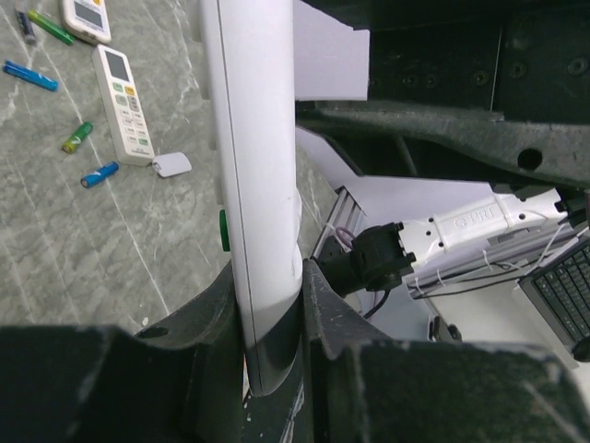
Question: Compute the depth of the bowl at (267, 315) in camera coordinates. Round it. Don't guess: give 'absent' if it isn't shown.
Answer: absent

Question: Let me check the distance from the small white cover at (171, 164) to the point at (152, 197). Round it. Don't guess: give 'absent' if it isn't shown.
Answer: 6 cm

